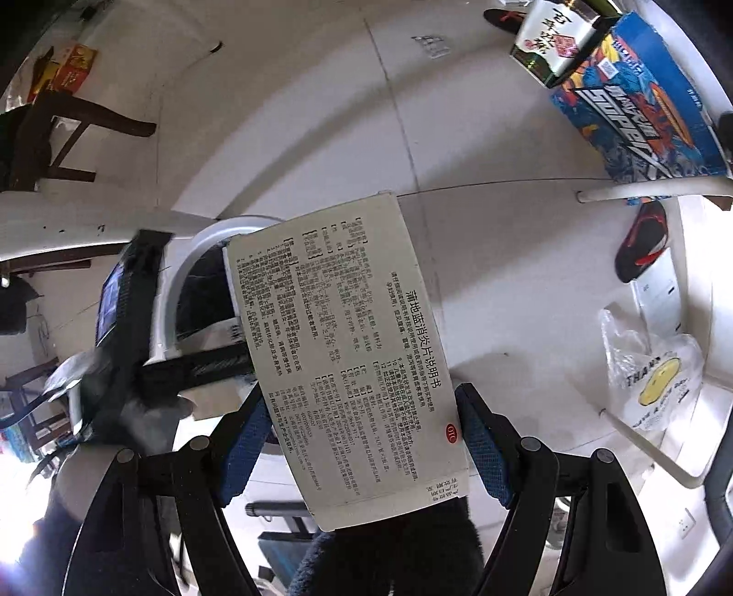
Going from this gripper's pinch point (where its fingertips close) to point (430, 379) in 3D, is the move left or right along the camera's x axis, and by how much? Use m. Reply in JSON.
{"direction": "right", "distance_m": 0.023}

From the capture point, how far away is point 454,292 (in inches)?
18.52

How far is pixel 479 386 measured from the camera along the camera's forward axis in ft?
1.612

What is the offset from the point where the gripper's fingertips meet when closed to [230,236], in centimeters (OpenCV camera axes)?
(-13.0, -10.9, 11.5)

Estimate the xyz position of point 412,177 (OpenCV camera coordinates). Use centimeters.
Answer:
(8.4, -23.4, 44.6)

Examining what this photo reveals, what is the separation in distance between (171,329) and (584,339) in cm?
68.8

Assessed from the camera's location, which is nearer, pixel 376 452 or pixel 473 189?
pixel 376 452

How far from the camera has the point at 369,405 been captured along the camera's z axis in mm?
100

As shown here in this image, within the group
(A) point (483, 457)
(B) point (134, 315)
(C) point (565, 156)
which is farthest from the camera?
(C) point (565, 156)

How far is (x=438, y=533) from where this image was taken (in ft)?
1.032

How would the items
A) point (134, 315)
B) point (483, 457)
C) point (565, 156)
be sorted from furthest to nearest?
point (565, 156) > point (134, 315) > point (483, 457)

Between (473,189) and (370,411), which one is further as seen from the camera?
(473,189)

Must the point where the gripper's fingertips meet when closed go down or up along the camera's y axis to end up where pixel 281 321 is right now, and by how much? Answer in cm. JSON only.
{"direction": "up", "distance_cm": 3.3}

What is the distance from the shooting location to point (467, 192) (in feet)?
1.424

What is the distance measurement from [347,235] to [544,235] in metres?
0.475

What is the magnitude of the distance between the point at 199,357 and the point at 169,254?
23.17 inches

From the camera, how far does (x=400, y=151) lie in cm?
44.0

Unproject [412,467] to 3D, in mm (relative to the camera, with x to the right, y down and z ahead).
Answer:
(19, 61, 98)

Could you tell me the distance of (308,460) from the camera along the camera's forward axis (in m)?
0.098

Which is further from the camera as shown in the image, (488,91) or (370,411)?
(488,91)

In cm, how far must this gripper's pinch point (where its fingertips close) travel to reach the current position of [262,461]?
64.0

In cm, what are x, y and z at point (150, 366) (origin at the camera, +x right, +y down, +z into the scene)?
(-10.9, 2.8, 11.1)

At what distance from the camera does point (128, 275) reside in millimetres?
116

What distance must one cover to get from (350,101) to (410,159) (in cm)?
17.4

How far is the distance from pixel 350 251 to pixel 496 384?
0.488 meters

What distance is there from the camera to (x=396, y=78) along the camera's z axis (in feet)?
1.341

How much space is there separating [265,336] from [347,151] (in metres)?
0.464
